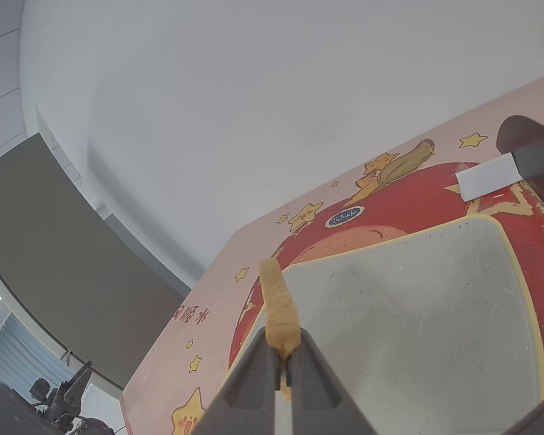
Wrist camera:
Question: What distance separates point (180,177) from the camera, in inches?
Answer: About 21.8in.

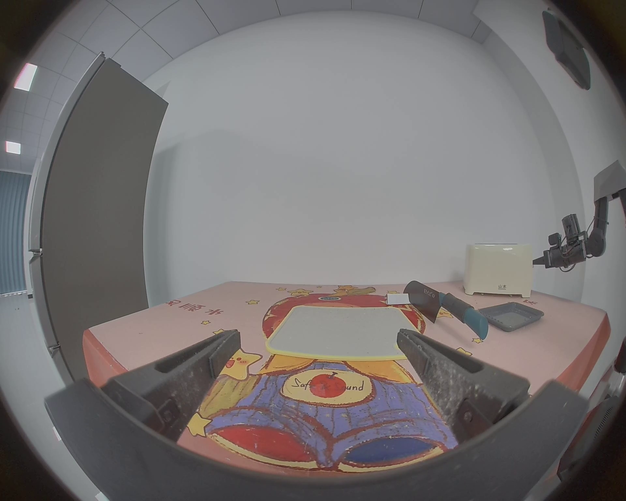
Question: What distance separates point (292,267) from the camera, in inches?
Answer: About 24.2in.

